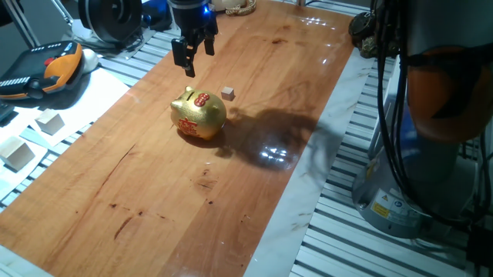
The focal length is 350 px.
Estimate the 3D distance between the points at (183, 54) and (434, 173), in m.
0.539
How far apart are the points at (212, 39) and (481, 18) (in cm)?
54.5
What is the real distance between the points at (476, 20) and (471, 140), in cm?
16.3
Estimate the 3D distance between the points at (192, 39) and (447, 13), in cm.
48.2
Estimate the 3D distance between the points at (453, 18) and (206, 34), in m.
0.491
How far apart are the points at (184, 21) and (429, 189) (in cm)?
57.5
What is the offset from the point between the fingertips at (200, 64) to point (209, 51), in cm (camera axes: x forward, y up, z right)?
1.7, 3.5, 1.8
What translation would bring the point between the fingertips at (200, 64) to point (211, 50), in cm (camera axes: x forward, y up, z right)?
1.2, 3.6, 2.4
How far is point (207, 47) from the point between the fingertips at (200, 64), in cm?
4.7
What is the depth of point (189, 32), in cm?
73.6
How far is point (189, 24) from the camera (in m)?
0.718
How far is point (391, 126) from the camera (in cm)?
70.2
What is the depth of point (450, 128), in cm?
49.2
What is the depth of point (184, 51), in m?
0.737
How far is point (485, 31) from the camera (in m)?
0.439
